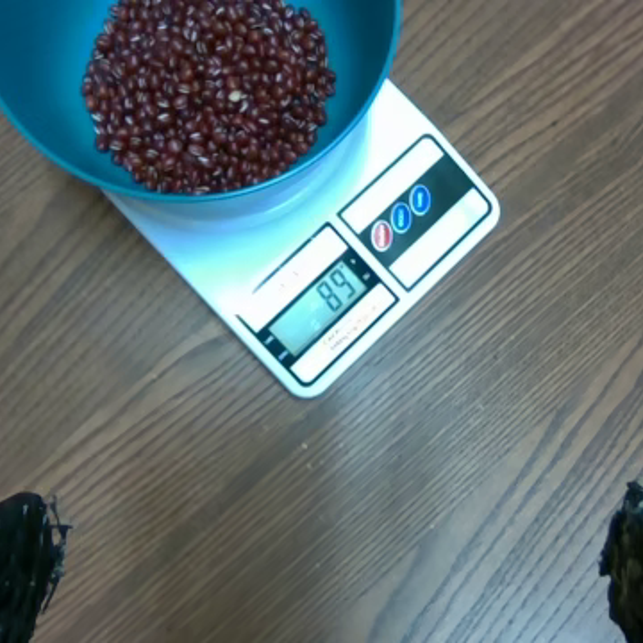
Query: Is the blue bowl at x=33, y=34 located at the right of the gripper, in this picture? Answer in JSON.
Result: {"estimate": false}
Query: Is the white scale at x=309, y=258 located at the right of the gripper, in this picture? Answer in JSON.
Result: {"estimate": false}
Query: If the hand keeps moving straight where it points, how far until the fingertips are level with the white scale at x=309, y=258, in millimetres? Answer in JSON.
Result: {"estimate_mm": 212}
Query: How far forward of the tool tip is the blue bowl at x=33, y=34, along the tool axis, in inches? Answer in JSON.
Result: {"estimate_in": 8.1}
